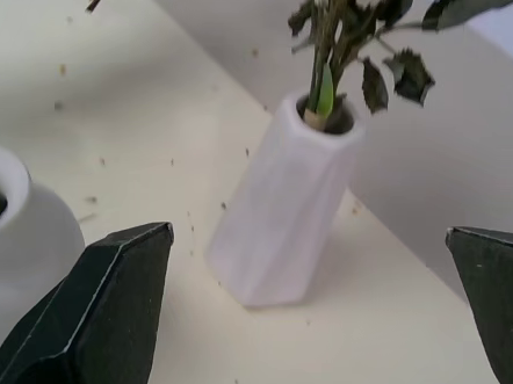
With the gripper opened to 0.03 metres, will the tall white vase at pixel 268,241 fit between the fingers?

No

i need the depth for the tall white vase at pixel 268,241

0.275 metres

